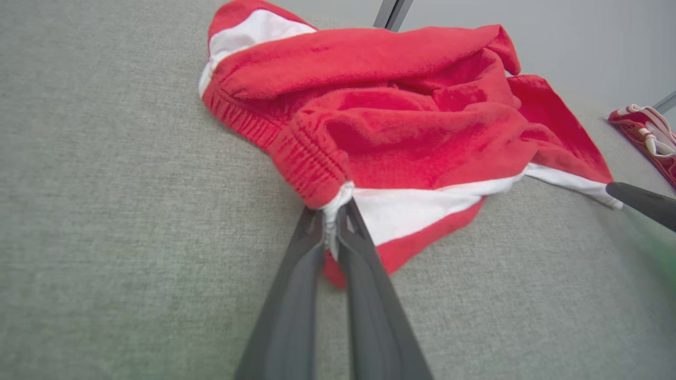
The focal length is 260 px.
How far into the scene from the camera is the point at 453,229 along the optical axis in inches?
5.27

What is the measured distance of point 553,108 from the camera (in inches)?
9.37

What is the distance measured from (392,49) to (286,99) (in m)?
0.074

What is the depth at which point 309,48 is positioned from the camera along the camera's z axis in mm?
136

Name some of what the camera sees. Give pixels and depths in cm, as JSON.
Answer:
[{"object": "garment", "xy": [401, 132], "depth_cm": 11.9}]

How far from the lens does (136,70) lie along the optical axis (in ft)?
0.479

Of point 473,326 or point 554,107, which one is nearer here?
point 473,326

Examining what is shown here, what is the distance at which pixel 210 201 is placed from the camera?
11.4cm

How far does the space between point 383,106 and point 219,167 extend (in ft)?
0.288

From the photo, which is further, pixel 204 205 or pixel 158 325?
pixel 204 205

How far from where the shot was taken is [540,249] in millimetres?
155

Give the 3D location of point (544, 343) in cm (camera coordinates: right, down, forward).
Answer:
(10.4, 8.2, 12.4)

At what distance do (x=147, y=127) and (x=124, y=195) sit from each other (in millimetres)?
39

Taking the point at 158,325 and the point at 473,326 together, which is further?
the point at 473,326

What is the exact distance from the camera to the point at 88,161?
0.357 feet

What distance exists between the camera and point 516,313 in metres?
0.128

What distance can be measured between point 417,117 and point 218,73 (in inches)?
3.79

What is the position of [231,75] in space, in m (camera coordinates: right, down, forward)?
(-0.050, -0.050, 0.121)
